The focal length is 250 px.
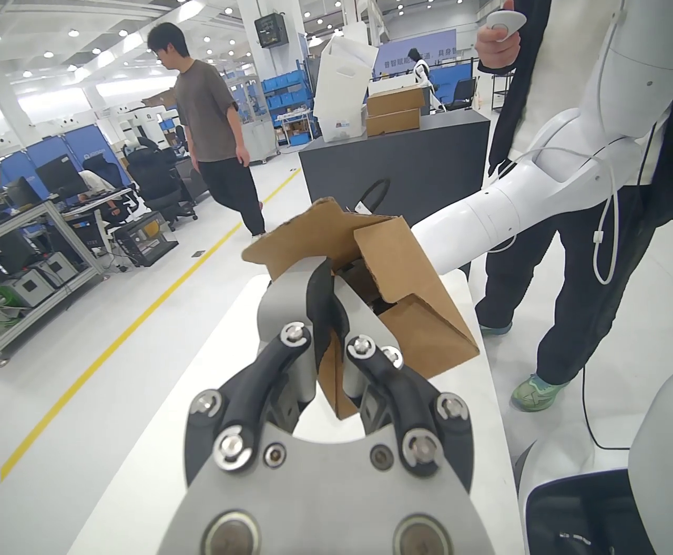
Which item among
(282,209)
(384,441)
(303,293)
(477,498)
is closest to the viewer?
(384,441)

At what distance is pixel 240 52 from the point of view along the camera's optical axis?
5.74 m

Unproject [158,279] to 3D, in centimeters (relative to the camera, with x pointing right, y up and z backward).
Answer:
(-159.1, 0.9, -231.4)

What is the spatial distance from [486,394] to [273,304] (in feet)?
1.35

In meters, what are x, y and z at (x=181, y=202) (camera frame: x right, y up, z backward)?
(-2.221, 1.189, -3.746)

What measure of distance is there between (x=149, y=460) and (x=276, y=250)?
19.70 inches

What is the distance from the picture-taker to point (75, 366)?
1608 millimetres

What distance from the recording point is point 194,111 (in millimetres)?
1684

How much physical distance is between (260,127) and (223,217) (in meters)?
3.31

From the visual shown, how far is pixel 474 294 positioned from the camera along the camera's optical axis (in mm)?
1397

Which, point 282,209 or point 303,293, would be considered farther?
point 282,209

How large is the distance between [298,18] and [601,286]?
7.65 m

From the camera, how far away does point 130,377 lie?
4.708 feet

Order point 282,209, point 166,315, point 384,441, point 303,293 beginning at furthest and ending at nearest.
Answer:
point 282,209 → point 166,315 → point 303,293 → point 384,441

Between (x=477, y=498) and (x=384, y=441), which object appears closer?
(x=384, y=441)

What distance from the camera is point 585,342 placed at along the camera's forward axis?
73.3cm

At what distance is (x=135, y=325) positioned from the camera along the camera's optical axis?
1824 millimetres

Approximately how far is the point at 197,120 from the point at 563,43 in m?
2.00

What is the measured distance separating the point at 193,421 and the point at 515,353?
1379 mm

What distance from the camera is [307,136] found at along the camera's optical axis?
621.8 centimetres

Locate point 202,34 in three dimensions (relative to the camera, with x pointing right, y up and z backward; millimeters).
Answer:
(-2906, 5704, -5384)

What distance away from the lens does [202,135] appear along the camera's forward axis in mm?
1772
